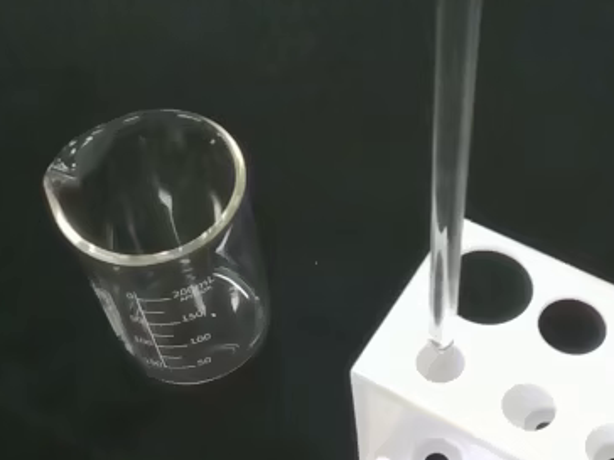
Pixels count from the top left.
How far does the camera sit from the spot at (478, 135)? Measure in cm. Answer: approx. 49.5 centimetres
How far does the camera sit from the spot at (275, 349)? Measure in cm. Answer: approx. 43.6 centimetres
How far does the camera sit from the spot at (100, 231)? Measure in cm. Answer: approx. 39.9 centimetres
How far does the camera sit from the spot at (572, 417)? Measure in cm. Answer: approx. 31.2 centimetres
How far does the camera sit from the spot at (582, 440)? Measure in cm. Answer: approx. 30.8 centimetres
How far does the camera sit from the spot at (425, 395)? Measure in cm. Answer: approx. 32.1 centimetres
